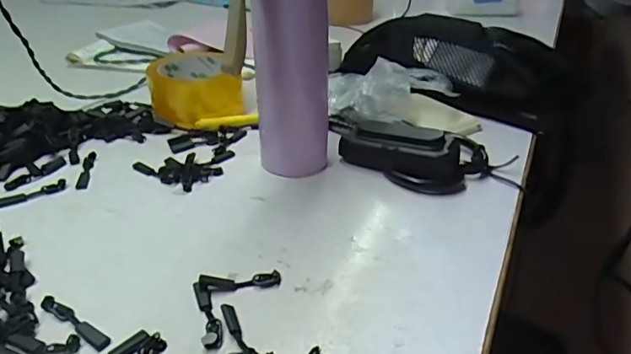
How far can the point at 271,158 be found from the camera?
1.515 ft

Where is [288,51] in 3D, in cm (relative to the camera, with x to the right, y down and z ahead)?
(-2.3, -10.4, 41.3)

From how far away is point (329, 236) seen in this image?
1.249ft

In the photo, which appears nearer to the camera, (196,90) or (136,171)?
(136,171)

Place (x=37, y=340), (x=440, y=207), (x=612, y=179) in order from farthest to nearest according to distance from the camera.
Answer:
1. (x=612, y=179)
2. (x=440, y=207)
3. (x=37, y=340)

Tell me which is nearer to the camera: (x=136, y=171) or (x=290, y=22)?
(x=290, y=22)

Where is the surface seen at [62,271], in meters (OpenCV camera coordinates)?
(-0.176, 0.066, 0.348)

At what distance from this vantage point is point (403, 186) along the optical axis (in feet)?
1.438

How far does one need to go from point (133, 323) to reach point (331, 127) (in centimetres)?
29.9

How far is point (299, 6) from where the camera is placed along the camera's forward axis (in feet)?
1.250

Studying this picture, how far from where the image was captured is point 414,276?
1.150 feet

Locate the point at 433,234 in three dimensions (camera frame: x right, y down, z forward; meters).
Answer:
(0.092, 0.045, 0.390)

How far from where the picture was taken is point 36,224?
39.7cm

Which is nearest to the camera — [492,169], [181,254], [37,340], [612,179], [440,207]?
[37,340]

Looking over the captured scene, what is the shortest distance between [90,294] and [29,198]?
0.149m

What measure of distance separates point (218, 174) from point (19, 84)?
364 millimetres

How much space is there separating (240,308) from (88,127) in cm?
30.7

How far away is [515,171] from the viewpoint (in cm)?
46.3

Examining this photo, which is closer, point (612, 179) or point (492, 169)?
point (492, 169)

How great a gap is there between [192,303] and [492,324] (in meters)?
0.191

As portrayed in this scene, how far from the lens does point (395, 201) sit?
1.396 feet

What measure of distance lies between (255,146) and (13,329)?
0.266 metres

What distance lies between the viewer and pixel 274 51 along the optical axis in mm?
413
